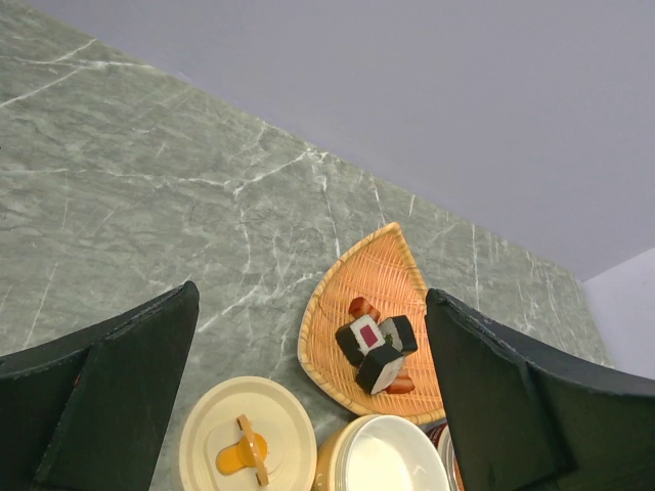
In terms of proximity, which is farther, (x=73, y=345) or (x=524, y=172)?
(x=524, y=172)

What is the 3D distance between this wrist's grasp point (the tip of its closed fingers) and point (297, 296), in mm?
294

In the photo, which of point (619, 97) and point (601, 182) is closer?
point (619, 97)

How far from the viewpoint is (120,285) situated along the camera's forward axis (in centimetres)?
34.2

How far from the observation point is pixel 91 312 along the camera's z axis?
0.32m

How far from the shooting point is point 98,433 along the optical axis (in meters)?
0.09

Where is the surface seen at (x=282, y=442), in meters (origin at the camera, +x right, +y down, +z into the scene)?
(-0.036, 0.161, 0.330)

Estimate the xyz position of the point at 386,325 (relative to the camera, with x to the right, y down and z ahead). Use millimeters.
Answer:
(66, 85, 440)

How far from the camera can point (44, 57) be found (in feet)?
1.40

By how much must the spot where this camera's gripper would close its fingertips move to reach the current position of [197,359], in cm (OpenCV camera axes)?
(-10.6, 7.9, 19.6)

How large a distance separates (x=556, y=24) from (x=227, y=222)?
461 millimetres

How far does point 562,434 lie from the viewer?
0.06 m

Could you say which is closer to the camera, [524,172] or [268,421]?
[268,421]

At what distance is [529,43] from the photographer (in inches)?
19.80

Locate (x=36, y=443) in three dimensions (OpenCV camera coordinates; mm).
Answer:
(-50, 34, 69)

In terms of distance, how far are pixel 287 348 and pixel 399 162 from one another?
15.03 inches

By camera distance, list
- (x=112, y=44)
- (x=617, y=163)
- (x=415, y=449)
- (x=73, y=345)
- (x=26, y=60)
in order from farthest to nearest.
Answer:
1. (x=617, y=163)
2. (x=112, y=44)
3. (x=26, y=60)
4. (x=415, y=449)
5. (x=73, y=345)

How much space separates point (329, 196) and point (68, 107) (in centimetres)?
32.0

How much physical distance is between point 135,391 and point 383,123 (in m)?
0.56

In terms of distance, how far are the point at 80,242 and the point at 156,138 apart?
162 millimetres

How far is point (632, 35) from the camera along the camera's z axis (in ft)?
1.61

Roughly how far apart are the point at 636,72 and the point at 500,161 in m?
0.20

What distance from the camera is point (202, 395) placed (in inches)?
13.05

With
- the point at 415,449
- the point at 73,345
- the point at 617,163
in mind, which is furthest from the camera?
the point at 617,163

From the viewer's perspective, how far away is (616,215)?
754 mm

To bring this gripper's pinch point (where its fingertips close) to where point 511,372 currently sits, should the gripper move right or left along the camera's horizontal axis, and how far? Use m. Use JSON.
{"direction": "right", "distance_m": 0.043}

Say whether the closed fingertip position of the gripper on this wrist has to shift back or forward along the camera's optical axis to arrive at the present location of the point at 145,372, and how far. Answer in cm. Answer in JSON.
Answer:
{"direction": "back", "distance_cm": 4.1}
